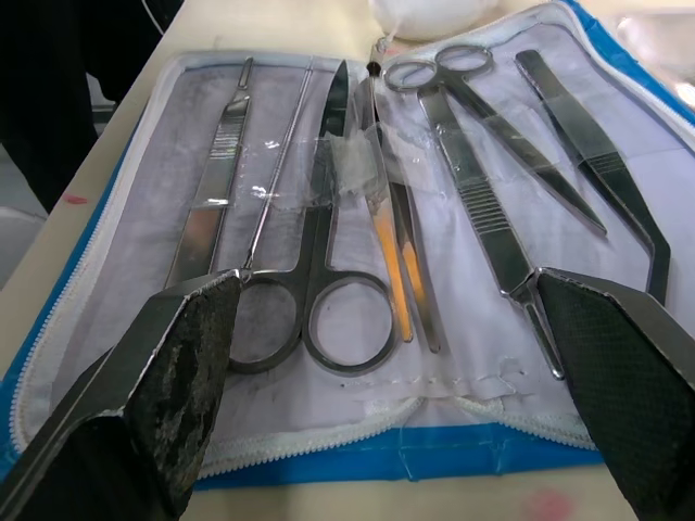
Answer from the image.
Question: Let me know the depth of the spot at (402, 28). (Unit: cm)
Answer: The depth is 19.3 centimeters.

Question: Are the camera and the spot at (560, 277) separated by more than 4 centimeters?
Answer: yep

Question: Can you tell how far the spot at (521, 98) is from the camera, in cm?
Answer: It's 15.3 centimeters away.

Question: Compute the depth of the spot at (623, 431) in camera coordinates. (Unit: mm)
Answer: Maybe 68 millimeters.

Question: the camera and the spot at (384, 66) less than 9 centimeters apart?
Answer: nope

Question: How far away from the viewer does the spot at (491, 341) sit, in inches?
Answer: I'd say 3.5 inches.

